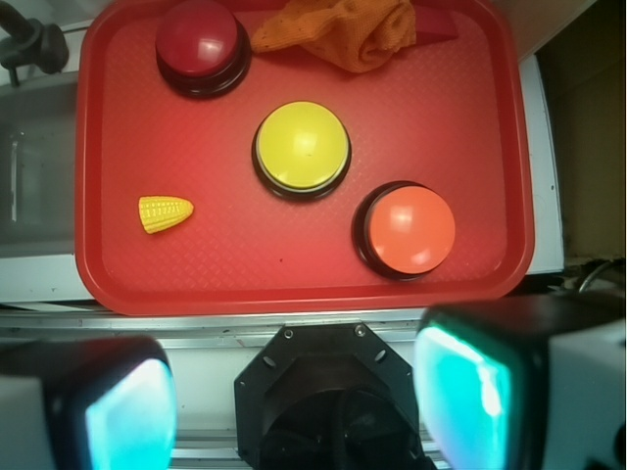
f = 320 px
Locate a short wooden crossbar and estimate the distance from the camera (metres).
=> Short wooden crossbar not found.
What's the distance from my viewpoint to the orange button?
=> Around 0.258 m.
